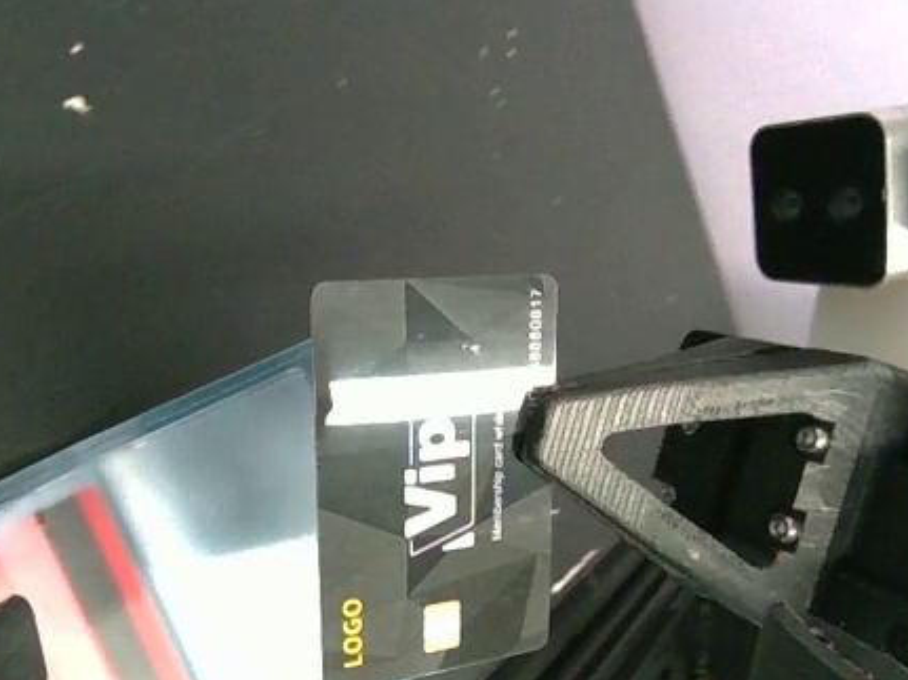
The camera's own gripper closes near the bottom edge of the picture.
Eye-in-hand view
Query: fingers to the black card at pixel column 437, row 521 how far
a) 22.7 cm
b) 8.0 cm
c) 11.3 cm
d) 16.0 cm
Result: b
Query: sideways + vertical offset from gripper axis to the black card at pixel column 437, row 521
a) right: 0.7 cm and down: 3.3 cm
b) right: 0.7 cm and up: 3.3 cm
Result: a
